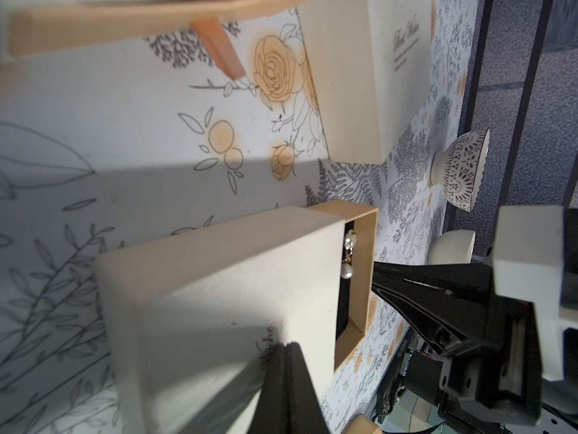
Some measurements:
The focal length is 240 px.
(1) What's the distance to the spot at pixel [314, 190] from the camera position?
Solution: Roughly 15.6 cm
(2) Based on this photo, what's the distance between the spot at pixel [255, 94] and the spot at pixel [146, 173]?
Solution: Roughly 5.7 cm
(3) So how far away from us is the spot at pixel [96, 50] in this picture?
Solution: Roughly 6.5 cm
(4) I want to know how far the spot at pixel [303, 36] is from the camera.
Solution: Roughly 12.4 cm
(5) I'd like the distance from the camera to the spot at pixel [146, 173].
Solution: Roughly 8.0 cm
(6) What is the distance between the spot at pixel [314, 190] and the spot at pixel [96, 50], measured point to point?
Solution: Roughly 11.7 cm
(7) I'm trying to figure out if the spot at pixel [185, 331] or the spot at pixel [255, 94] is closer to the camera. Which?
Solution: The spot at pixel [185, 331]
(8) Tell me the distance between the spot at pixel [403, 109] and the spot at pixel [303, 36].
Solution: Roughly 7.3 cm
